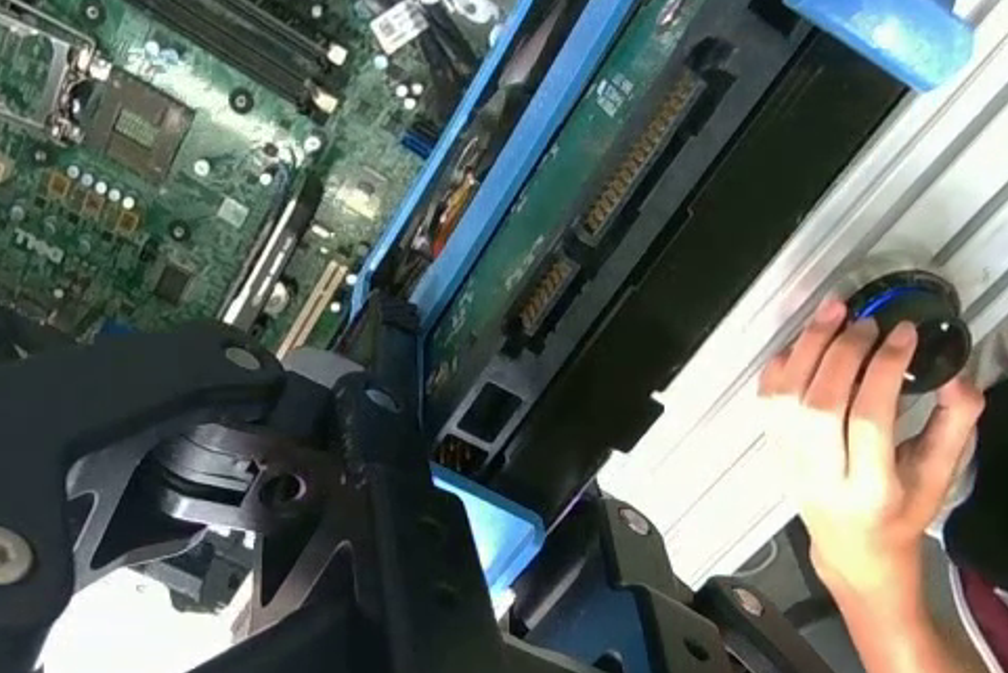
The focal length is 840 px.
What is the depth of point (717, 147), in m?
0.103
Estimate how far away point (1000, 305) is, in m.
0.454
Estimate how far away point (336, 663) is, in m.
0.077
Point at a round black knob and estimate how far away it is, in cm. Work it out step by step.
Location: (912, 296)
Endpoints: (882, 275), (954, 375)
Span in the image = √((954 − 882)² + (375 − 275)²) = 123 px
Physical span ≈ 6.3 cm
Depth = focal length × physical span / span in the image = 840 × 6.3 / 123 = 43.0 cm
